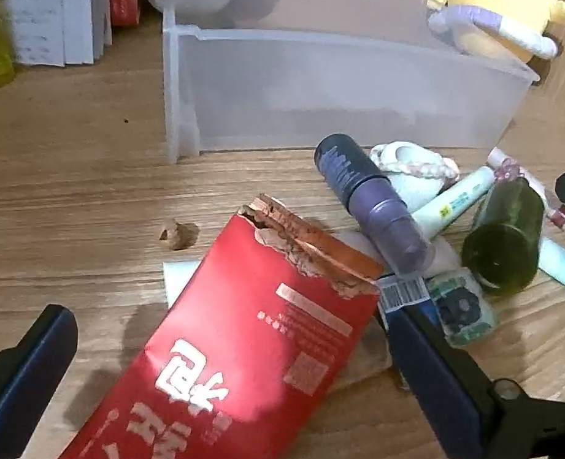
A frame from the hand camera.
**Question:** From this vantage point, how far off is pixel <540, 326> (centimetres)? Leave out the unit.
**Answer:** 16.7

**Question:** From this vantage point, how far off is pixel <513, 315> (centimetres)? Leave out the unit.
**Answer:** 16.9

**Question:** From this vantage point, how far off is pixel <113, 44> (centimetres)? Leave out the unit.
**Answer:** 28.5

